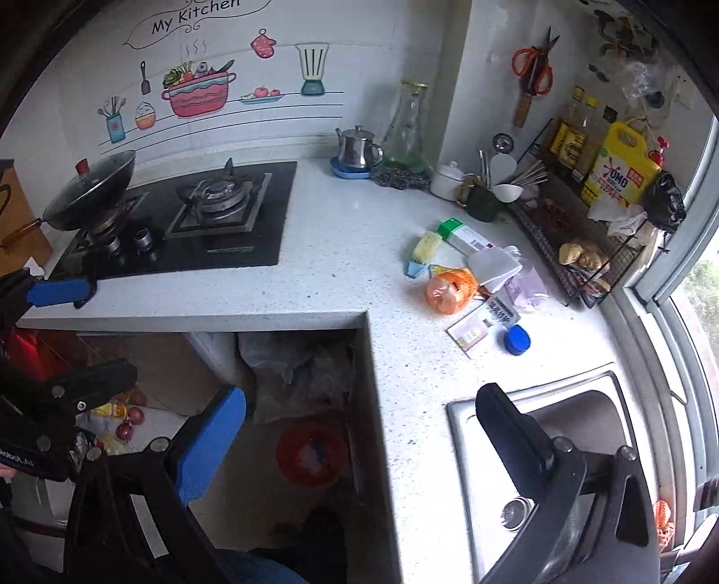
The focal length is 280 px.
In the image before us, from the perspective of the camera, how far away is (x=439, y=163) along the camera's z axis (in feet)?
1.979

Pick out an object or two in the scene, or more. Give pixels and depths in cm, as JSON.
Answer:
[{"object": "red bin", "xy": [310, 454], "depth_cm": 88.5}, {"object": "blue cap", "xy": [516, 339], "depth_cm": 35.6}, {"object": "steel sink", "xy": [463, 413], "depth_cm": 29.8}, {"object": "white crumpled wrapper", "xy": [492, 265], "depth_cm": 42.1}, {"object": "flat packet", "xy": [472, 332], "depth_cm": 37.7}, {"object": "gas hob", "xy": [215, 202], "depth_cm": 46.0}]

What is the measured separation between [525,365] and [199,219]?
0.649m

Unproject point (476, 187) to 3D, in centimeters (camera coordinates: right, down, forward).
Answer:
(25.5, -27.1, 52.7)

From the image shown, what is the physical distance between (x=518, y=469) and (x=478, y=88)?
2.279ft

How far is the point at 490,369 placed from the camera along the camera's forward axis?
0.344 metres

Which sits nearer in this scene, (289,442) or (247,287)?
(247,287)

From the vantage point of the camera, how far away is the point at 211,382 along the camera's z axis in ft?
2.153

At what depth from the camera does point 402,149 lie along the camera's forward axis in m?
0.601

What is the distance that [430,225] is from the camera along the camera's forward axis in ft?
1.744

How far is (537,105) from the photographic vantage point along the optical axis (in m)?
0.414

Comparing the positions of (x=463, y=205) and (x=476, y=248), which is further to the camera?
(x=463, y=205)

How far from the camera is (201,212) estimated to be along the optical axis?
0.464m

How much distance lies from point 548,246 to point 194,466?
65.4 centimetres

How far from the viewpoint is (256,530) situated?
2.305ft

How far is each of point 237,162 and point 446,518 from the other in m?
0.897

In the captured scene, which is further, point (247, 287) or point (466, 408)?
point (247, 287)

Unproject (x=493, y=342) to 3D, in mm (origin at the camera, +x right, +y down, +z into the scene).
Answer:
(196, 52, 372)
